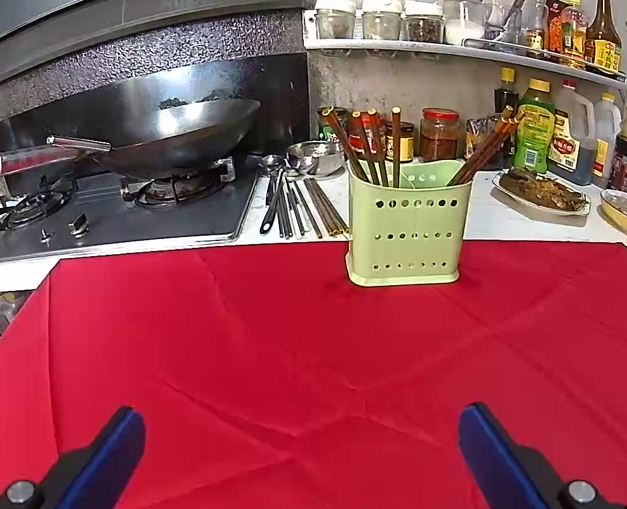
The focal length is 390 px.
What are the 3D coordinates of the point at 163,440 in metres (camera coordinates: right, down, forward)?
(-0.129, 0.157, 0.290)

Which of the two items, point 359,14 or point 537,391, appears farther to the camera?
point 359,14

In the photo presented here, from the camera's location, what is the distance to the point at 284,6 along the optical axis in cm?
72.6

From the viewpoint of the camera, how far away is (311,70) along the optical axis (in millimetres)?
842

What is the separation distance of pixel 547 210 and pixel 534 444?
0.490 meters

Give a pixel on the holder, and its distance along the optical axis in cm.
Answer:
[406,231], 43.7 cm

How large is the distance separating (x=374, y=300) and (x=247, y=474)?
0.250m

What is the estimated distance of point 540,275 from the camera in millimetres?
481

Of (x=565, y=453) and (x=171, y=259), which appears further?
(x=171, y=259)

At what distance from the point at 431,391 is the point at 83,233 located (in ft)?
2.092

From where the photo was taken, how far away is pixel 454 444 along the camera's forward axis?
0.280 metres

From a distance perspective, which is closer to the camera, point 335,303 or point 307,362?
point 307,362

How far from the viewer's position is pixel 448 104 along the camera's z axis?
87.3 cm

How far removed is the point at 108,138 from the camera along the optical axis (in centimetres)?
74.3

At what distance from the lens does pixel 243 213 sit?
2.148 ft

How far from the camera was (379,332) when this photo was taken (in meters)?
0.402

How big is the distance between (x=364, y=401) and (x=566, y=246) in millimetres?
459

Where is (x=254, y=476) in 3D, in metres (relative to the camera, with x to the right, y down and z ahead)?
(-0.045, 0.170, 0.264)
